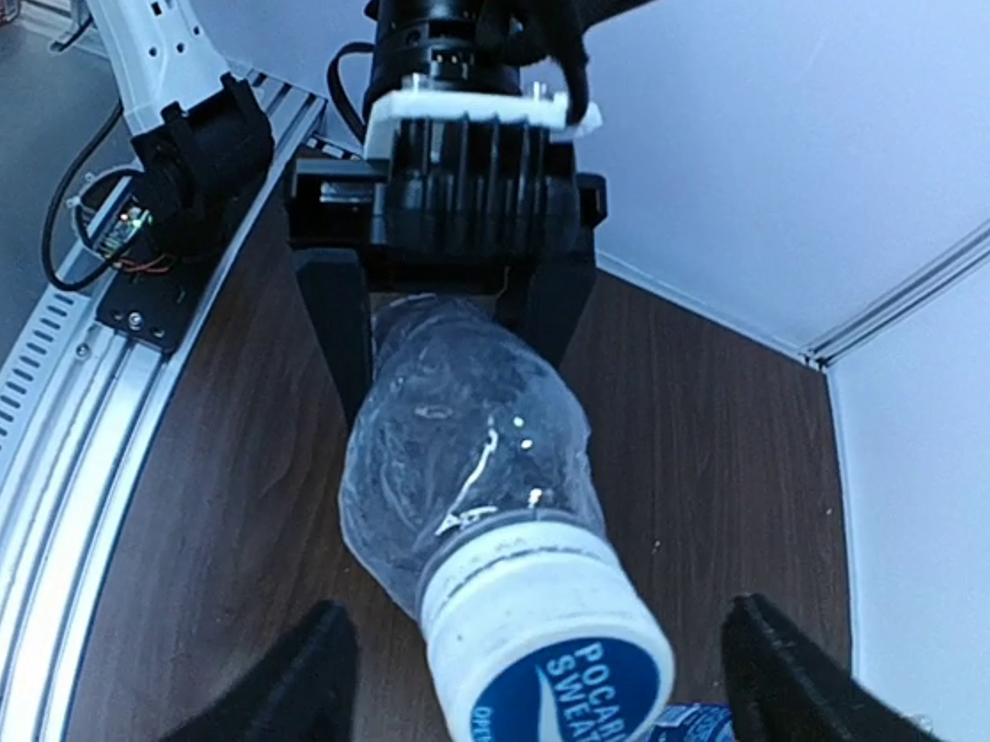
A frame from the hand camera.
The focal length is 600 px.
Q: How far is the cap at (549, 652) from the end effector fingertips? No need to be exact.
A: roughly 3 centimeters
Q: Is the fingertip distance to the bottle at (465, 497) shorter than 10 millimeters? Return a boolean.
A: false
